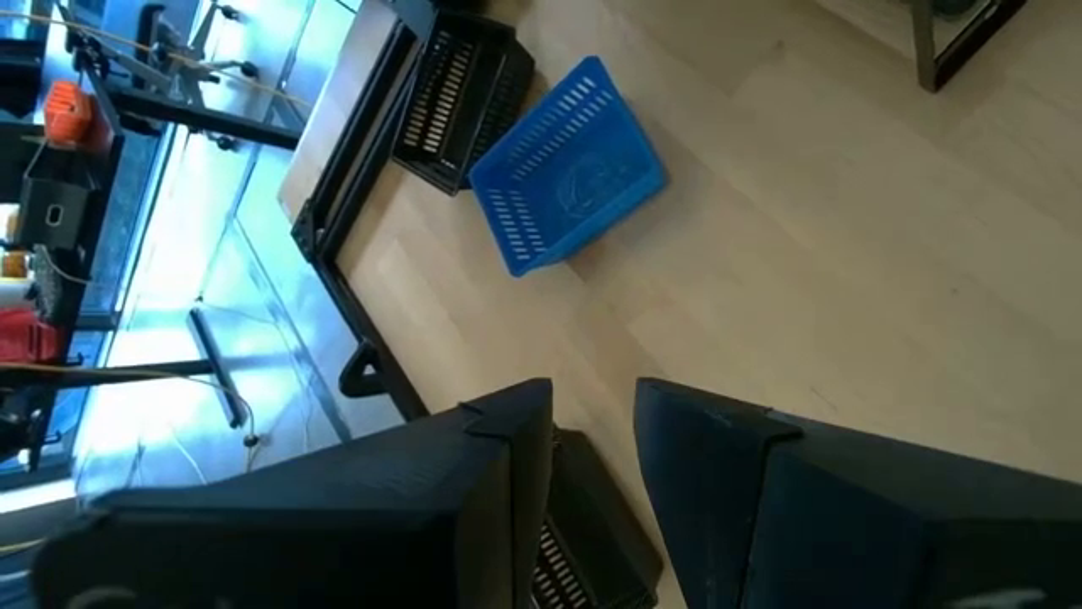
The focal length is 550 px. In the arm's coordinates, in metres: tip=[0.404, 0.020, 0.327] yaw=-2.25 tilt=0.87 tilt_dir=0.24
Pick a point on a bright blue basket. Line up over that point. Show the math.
Bright blue basket: at (565, 176)
Where the gripper would land: (913, 389)
Offset right in the image ≈ -0.253 m
Offset up in the image ≈ 0.194 m
Image right, in the arm's axes = (cos(yaw), sin(yaw)) = (cos(-2.25), sin(-2.25)) = (-0.628, -0.778)
Image up, in the arm's axes = (-sin(yaw), cos(yaw)) = (0.778, -0.628)
Move = offset right × image right + offset up × image up = -0.253 × (-0.628, -0.778) + 0.194 × (0.778, -0.628) = (0.310, 0.075) m
Target = tip + move = (0.404, 0.020) + (0.310, 0.075) = (0.714, 0.095) m
Distance to move = √(0.310² + 0.075²) = 0.319 m
Lined up before the move (within 0.02 m)? 0.319 ≥ 0.02, so no
